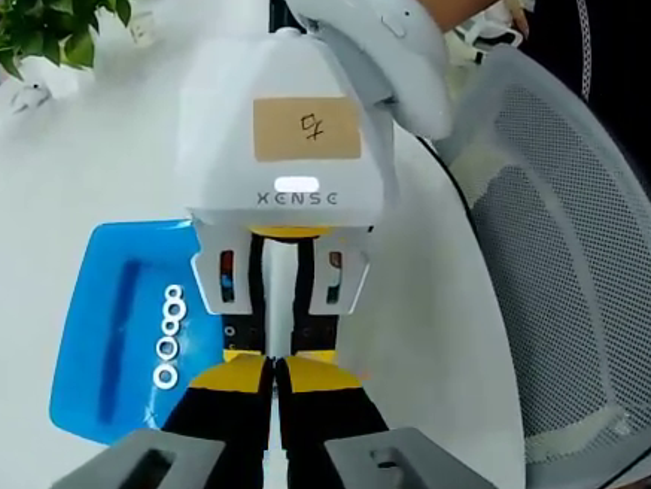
Which of these two is further from the camera: point (331, 330), the blue tray? Answer 'NOT_FOUND' if you can't see it.

the blue tray

